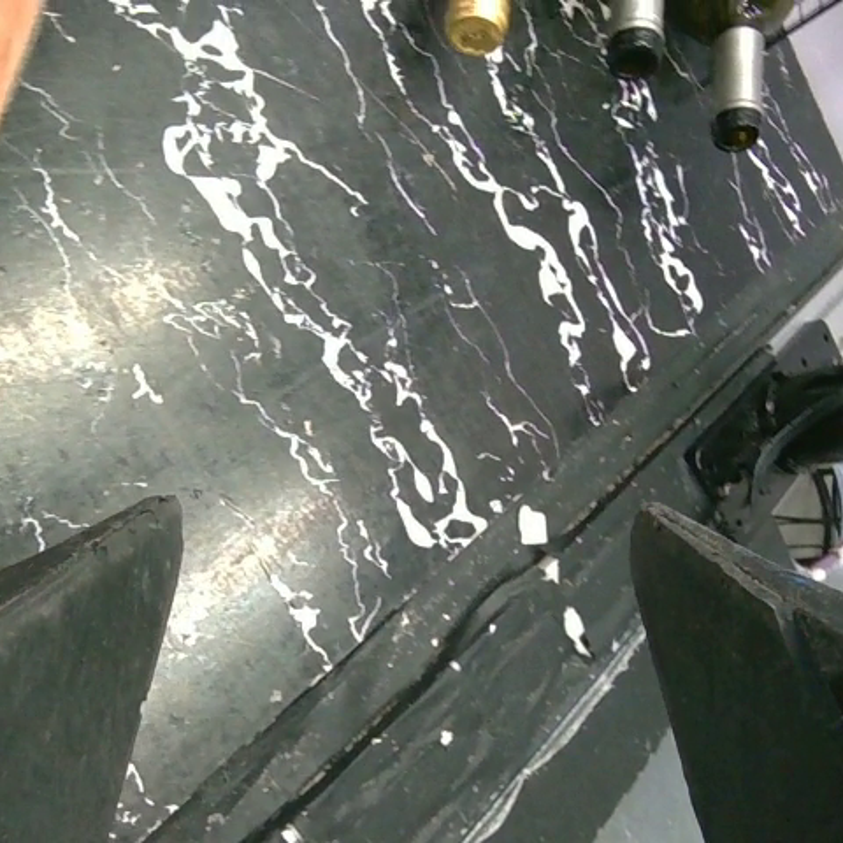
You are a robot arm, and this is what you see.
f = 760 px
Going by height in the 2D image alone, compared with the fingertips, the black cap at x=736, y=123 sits higher.
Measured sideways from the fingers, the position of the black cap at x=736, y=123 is 18.8 cm to the right.
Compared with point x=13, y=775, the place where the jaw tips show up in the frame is higher.
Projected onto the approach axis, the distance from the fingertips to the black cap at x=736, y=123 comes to 33.1 cm.
